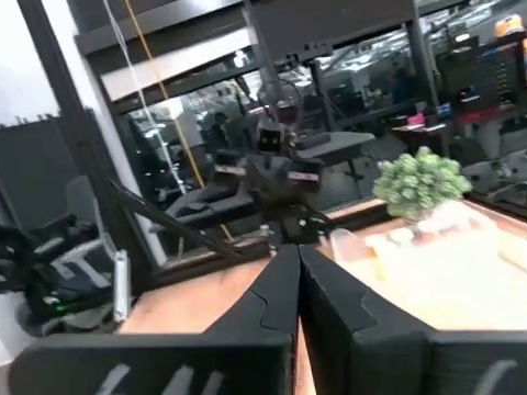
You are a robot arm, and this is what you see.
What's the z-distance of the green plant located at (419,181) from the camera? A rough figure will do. Around 0.59 meters.
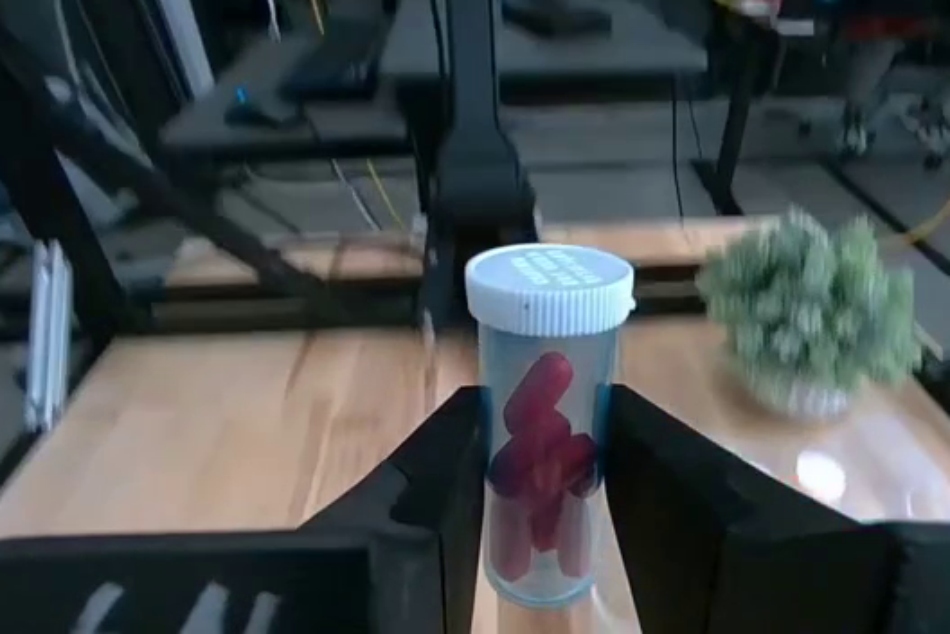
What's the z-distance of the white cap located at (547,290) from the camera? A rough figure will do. Around 0.08 meters.
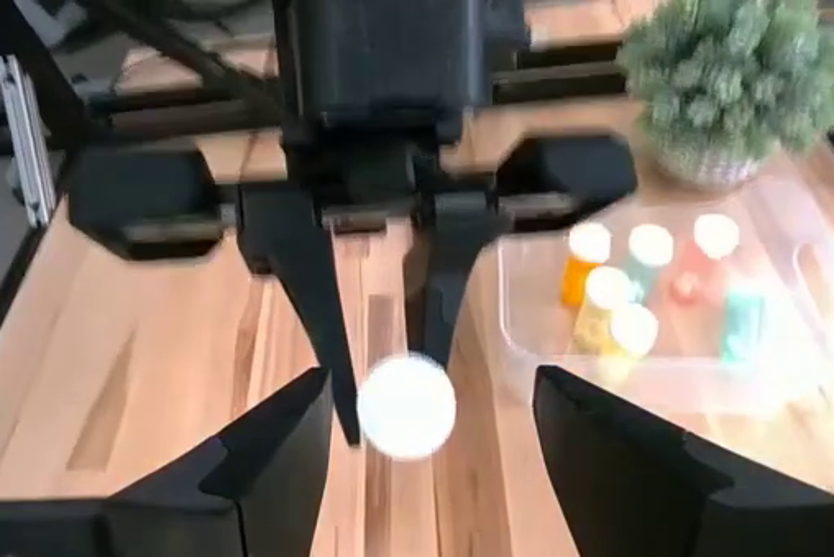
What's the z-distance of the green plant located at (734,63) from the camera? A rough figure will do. Around 0.35 meters.
